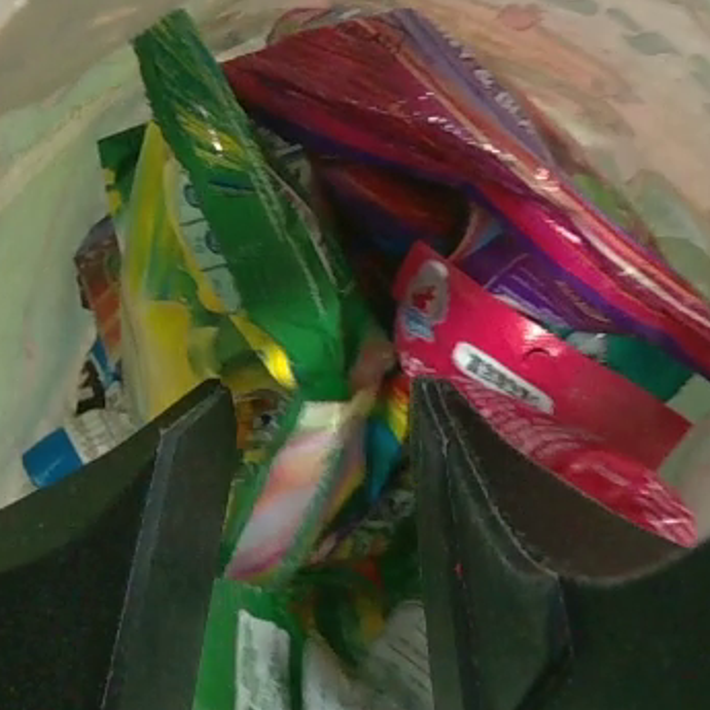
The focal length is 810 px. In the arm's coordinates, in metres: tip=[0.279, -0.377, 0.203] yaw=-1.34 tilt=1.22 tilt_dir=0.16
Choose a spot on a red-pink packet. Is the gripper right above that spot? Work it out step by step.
Red-pink packet: at (558, 387)
Going straight down, the gripper lands at: (320, 395)
Offset right in the image ≈ 0.048 m
Offset up in the image ≈ 0.003 m
Image right, in the arm's axes = (cos(yaw), sin(yaw)) = (cos(-1.34), sin(-1.34)) = (0.229, -0.973)
Image up, in the arm's axes = (-sin(yaw), cos(yaw)) = (0.973, 0.229)
Move = offset right × image right + offset up × image up = 0.048 × (0.229, -0.973) + 0.003 × (0.973, 0.229) = (0.014, -0.046) m
New position = tip + move = (0.279, -0.377) + (0.014, -0.046) = (0.293, -0.423) m
Distance to move = √(0.014² + (-0.046)²) = 0.048 m
Lined up (within 0.02 m)? 0.048 ≥ 0.02, so no
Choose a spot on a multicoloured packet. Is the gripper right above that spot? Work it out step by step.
Multicoloured packet: at (311, 480)
Going straight down, the gripper lands at: (320, 395)
Offset right in the image ≈ -0.001 m
Offset up in the image ≈ -0.015 m
Image right, in the arm's axes = (cos(yaw), sin(yaw)) = (cos(-1.34), sin(-1.34)) = (0.229, -0.973)
Image up, in the arm's axes = (-sin(yaw), cos(yaw)) = (0.973, 0.229)
Move = offset right × image right + offset up × image up = -0.001 × (0.229, -0.973) + (-0.015) × (0.973, 0.229) = (-0.015, -0.002) m
New position = tip + move = (0.279, -0.377) + (-0.015, -0.002) = (0.264, -0.379) m
Distance to move = √((-0.015)² + (-0.002)²) = 0.015 m
Lined up (within 0.02 m)? 0.015 < 0.02, so yes
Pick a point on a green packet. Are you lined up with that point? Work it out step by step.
Green packet: at (239, 233)
Going straight down, the gripper lands at: (320, 395)
Offset right in the image ≈ -0.017 m
Offset up in the image ≈ 0.025 m
Image right, in the arm's axes = (cos(yaw), sin(yaw)) = (cos(-1.34), sin(-1.34)) = (0.229, -0.973)
Image up, in the arm's axes = (-sin(yaw), cos(yaw)) = (0.973, 0.229)
Move = offset right × image right + offset up × image up = -0.017 × (0.229, -0.973) + 0.025 × (0.973, 0.229) = (0.020, 0.022) m
New position = tip + move = (0.279, -0.377) + (0.020, 0.022) = (0.299, -0.355) m
Distance to move = √(0.020² + 0.022²) = 0.030 m
Lined up (within 0.02 m)? 0.030 ≥ 0.02, so no
